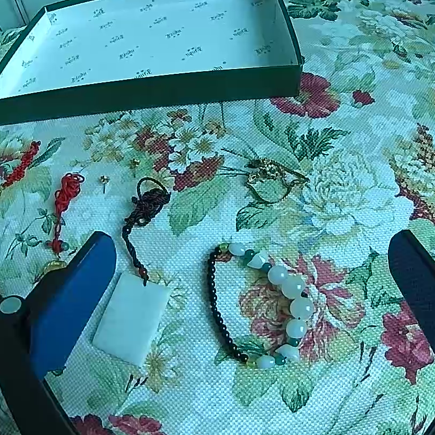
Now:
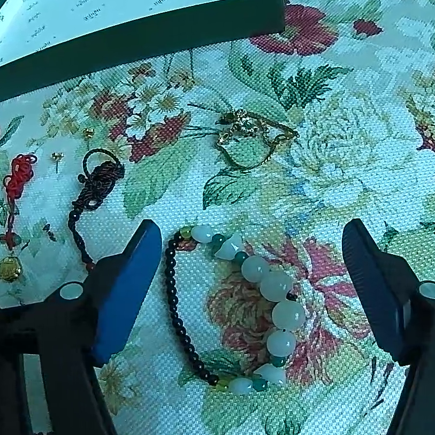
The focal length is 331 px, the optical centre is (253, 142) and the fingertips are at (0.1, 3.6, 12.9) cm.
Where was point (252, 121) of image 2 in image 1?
[274, 167]
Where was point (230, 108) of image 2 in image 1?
[256, 155]
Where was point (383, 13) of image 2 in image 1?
[376, 85]
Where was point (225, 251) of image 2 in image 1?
[255, 262]
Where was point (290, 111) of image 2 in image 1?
[302, 162]
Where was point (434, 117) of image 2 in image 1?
[409, 173]
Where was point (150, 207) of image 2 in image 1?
[192, 227]
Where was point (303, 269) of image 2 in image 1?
[311, 277]
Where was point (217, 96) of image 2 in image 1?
[245, 145]
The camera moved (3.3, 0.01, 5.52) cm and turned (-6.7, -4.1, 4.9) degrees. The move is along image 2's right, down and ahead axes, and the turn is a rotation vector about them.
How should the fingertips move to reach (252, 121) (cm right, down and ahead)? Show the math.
In image 1: (274, 167)
Lens distortion: small
With the camera's turn undone = (274, 167) rotated by (6.7, 4.1, -4.9) degrees = (298, 125)
Parallax in x = 298 − 252 = 46 px
Pixels from centre = 298 − 253 = 45 px
Depth = (focal length × move right − pixels from centre × move ahead) ÷ parallax = (331 × 3.3 − 45 × 5.52) ÷ 46 = (1092.3 − 248.4) ÷ 46 = 843.9 ÷ 46 = 18.3 cm
Right of the camera = (x − centre x) × depth ÷ focal length = (252 − 253) × 18.3 ÷ 331 = -0.1 cm
Down from the camera = (y − centre y) × depth ÷ focal length = (121 − 142) × 18.3 ÷ 331 = -1.2 cm
Offset = (right, down, depth) − fingertips = (-0.1, -1.2, 18.3) − (0.1, 3.6, 12.9) = (-0.2, -4.8, 5.4) cm
Between the fingers? no
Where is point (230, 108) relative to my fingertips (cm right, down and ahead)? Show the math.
In image 1: (256, 155)
Lens distortion: small
With the camera's turn undone = (256, 155) rotated by (6.7, 4.1, -4.9) degrees = (279, 115)
Parallax in x = 279 − 230 = 49 px
Pixels from centre = 279 − 253 = 26 px
Depth = (focal length × move right − pixels from centre × move ahead) ÷ parallax = (331 × 3.3 − 26 × 5.52) ÷ 49 = (1092.3 − 143.52) ÷ 49 = 948.78 ÷ 49 = 19.4 cm
Right of the camera = (x − centre x) × depth ÷ focal length = (230 − 253) × 19.4 ÷ 331 = -1.3 cm
Down from the camera = (y − centre y) × depth ÷ focal length = (108 − 142) × 19.4 ÷ 331 = -2.0 cm
Offset = (right, down, depth) − fingertips = (-1.3, -2.0, 19.4) − (0.1, 3.6, 12.9) = (-1.4, -5.6, 6.5) cm
Between the fingers? no
